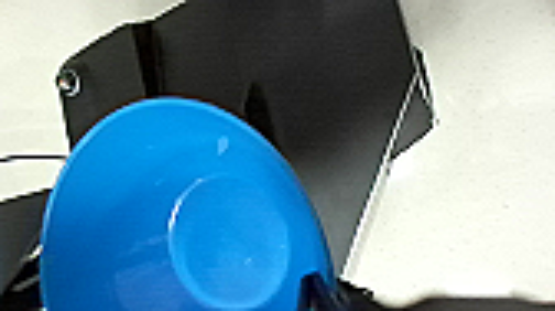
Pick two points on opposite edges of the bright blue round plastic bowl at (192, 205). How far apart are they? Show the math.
Actual size ≈ 12.8 cm
Opposite edges: (47, 205), (308, 205)
Apparent size = 308 - 47 = 261 px
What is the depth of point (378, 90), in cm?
37.9
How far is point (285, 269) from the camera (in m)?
0.161
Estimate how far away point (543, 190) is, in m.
0.591
